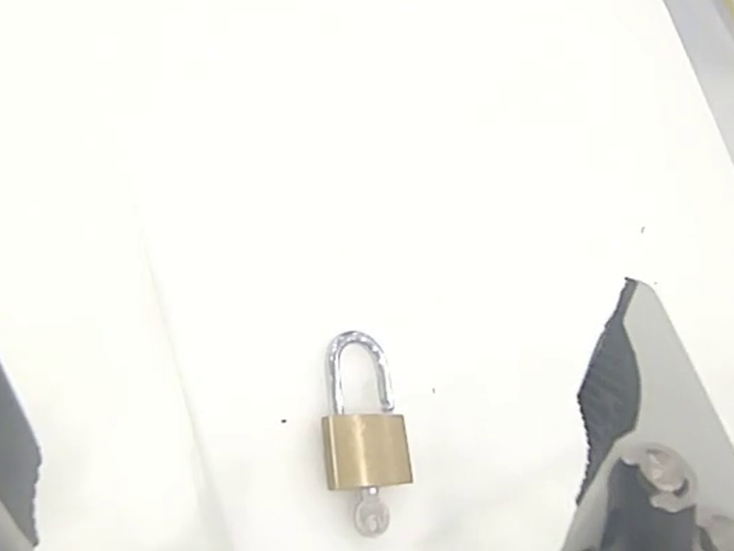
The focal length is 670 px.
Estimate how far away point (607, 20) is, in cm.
62.7
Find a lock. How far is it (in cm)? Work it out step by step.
Pixel: (362, 446)
Edge pixels: (348, 331), (378, 535)
Size in pixels = √((378 − 348)² + (535 − 331)²) = 206 px
Actual size ≈ 9.7 cm
Depth = focal length × actual size / size in pixels = 670 × 9.7 / 206 = 31.5 cm
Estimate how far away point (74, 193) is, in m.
0.29
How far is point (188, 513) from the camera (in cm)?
27.4
